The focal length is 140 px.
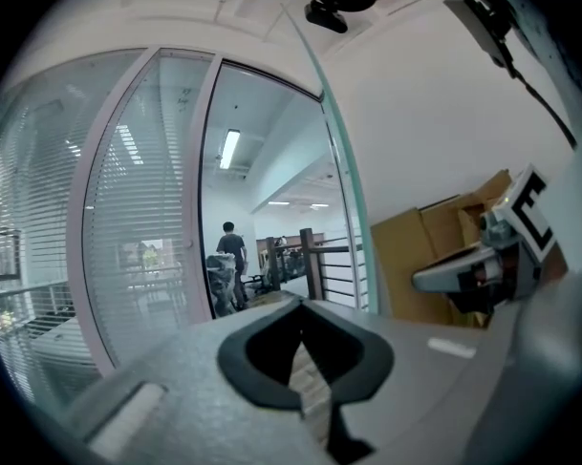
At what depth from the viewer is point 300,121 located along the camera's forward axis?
1.951 metres

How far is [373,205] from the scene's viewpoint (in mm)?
908

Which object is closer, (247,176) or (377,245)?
(377,245)

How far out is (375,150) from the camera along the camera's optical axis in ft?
2.822

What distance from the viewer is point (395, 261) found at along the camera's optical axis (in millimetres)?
631

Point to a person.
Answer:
(232, 249)

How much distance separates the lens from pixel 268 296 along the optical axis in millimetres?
2929

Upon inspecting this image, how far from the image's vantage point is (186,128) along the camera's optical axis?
39.4 centimetres

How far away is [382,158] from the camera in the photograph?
823 millimetres

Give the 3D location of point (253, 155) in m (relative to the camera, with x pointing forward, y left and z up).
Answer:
(3.276, 0.943, 1.945)

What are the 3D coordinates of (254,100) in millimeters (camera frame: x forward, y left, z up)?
(1855, 625, 2222)

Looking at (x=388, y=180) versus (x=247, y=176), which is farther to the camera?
(x=247, y=176)

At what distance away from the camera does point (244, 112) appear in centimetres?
203.7

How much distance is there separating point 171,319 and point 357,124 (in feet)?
5.233

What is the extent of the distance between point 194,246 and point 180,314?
220 mm

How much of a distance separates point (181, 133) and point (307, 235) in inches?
79.15

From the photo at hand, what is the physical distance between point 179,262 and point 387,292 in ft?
3.021

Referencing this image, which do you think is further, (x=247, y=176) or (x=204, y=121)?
(x=247, y=176)
